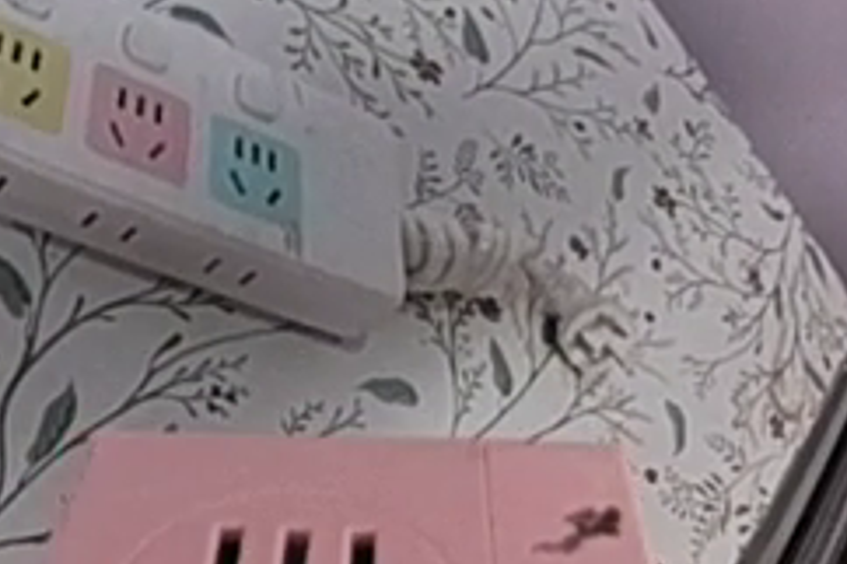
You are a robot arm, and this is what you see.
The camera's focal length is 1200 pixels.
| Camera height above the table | 276 millimeters. |
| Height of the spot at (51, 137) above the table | 30 millimeters. |
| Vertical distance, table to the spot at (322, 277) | 27 millimeters. |
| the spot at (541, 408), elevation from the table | 0 millimeters. |
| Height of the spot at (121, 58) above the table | 30 millimeters. |
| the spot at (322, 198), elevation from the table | 31 millimeters. |
